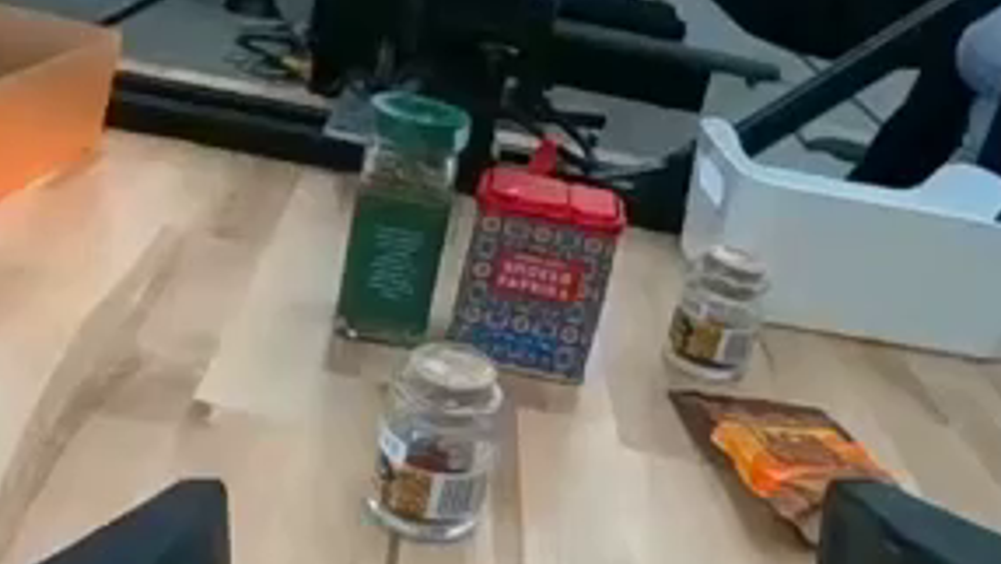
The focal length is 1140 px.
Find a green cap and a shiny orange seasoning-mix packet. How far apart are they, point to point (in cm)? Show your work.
Green cap: at (421, 124), depth ≈ 48.8 cm
Shiny orange seasoning-mix packet: at (785, 450), depth ≈ 47.5 cm
Gap across the image ≈ 20.6 cm
Depth gap = 48.8 - 47.5 = 1.3 cm
Total distance = sqrt(gap across the image^2 + depth gap^2) = sqrt(20.6^2 + 1.3^2) = 20.6 cm
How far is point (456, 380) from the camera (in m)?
0.38
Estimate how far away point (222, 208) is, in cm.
64.7
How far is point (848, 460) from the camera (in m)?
0.48
